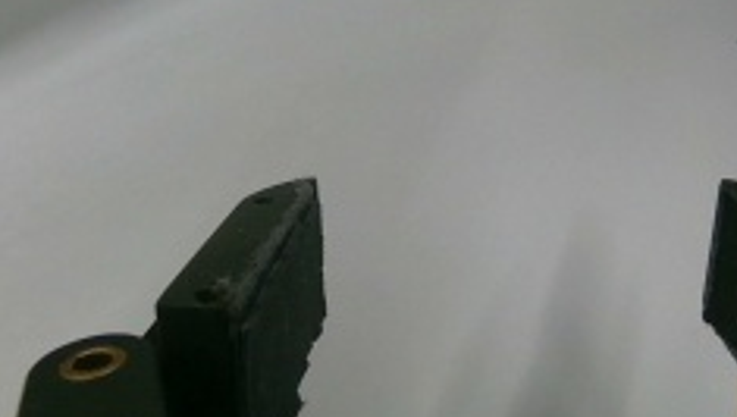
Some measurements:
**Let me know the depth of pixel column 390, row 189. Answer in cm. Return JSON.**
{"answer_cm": 18.0}

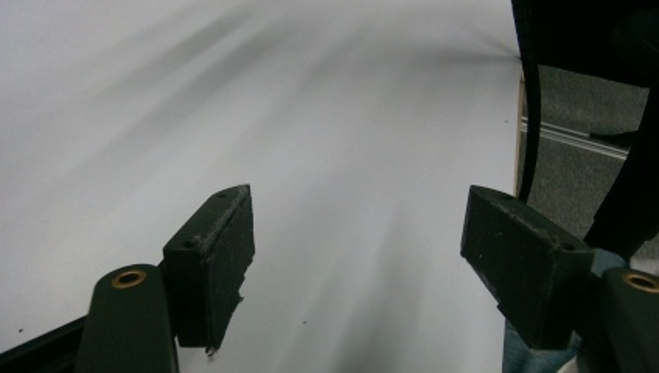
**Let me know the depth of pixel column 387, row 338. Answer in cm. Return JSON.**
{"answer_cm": 13.5}

